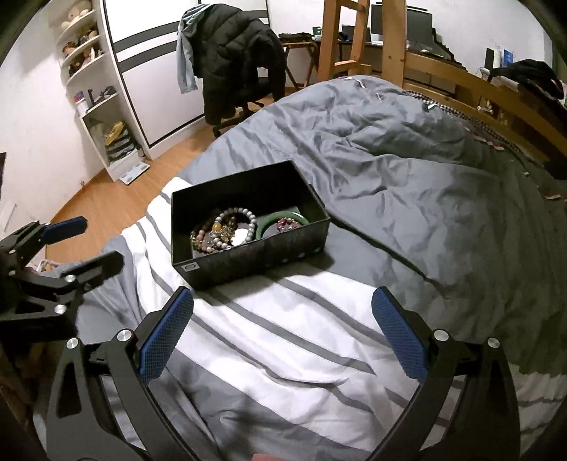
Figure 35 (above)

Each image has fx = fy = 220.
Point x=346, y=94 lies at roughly 427 millimeters from the camera.
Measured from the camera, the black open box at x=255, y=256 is 230 millimeters away.
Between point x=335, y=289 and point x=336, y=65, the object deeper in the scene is point x=336, y=65.
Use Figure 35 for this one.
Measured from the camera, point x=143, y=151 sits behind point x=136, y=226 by 1257 millimeters.
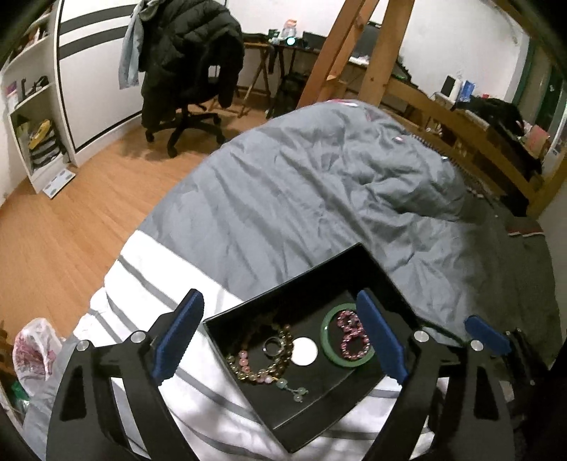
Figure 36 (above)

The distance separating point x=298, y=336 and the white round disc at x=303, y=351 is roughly 18 millimeters.
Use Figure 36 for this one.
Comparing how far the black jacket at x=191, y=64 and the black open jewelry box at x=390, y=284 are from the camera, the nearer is the black open jewelry box.
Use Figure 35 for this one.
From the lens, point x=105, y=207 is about 1290 millimeters away.
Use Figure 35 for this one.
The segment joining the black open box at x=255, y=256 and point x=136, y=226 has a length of 298 millimeters.
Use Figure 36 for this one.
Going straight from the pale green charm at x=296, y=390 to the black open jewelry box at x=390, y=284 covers 140 millimeters.
